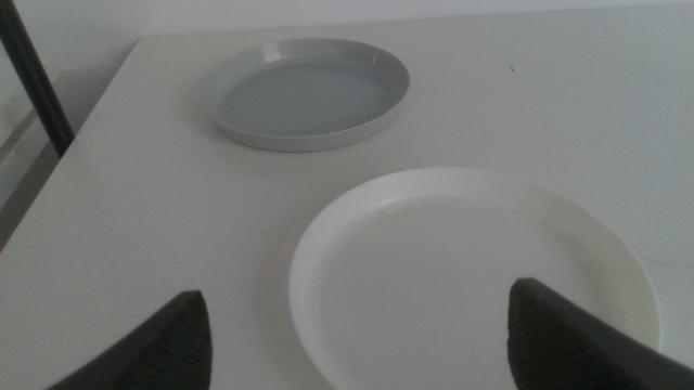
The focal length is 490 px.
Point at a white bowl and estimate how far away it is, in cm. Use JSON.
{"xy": [466, 275], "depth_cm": 29.5}
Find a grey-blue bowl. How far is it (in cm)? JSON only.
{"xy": [309, 91], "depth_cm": 48.7}
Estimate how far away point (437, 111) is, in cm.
45.3
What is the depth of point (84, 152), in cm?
42.2
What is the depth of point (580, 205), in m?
0.311
